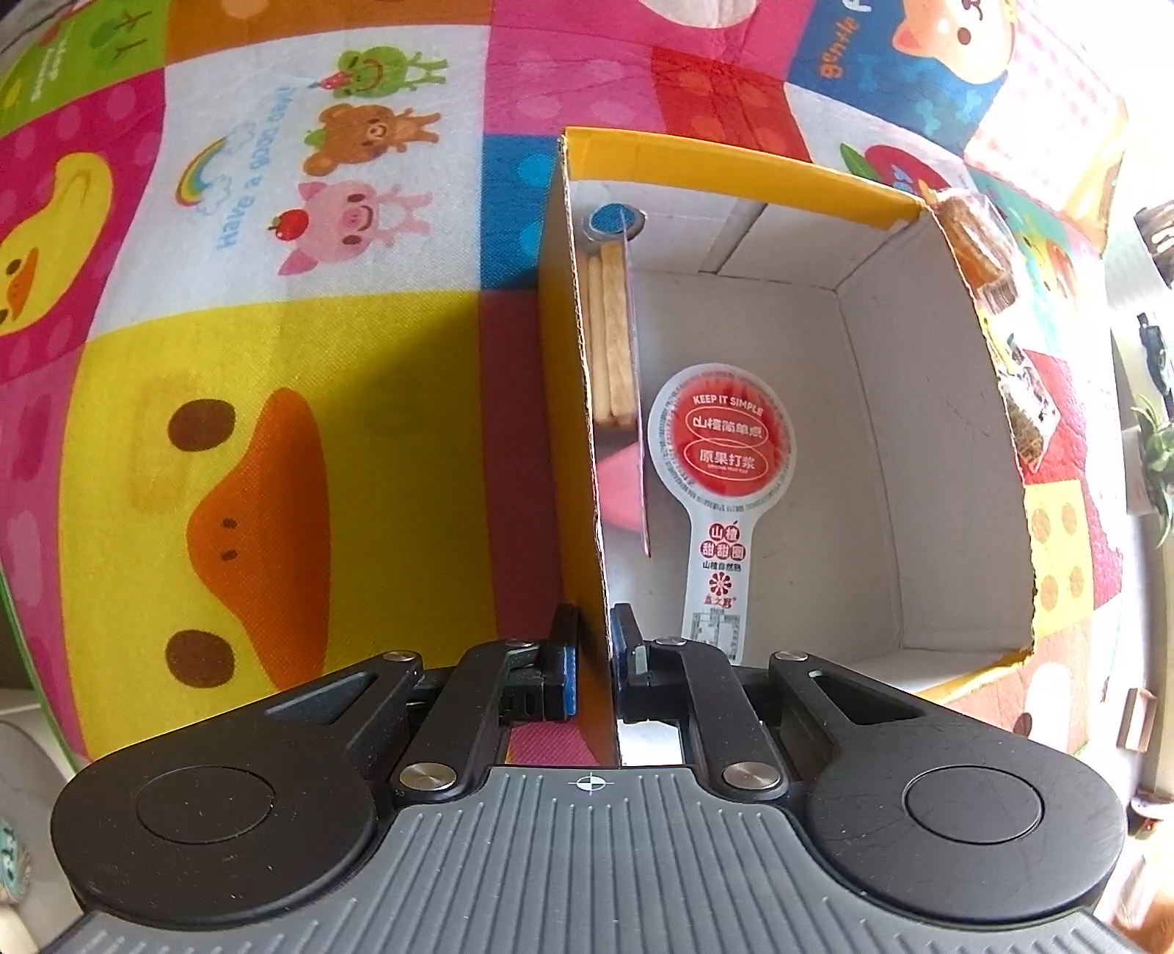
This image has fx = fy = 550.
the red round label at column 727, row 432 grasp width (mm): 49
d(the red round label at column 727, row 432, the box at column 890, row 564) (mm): 93
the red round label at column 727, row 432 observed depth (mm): 201
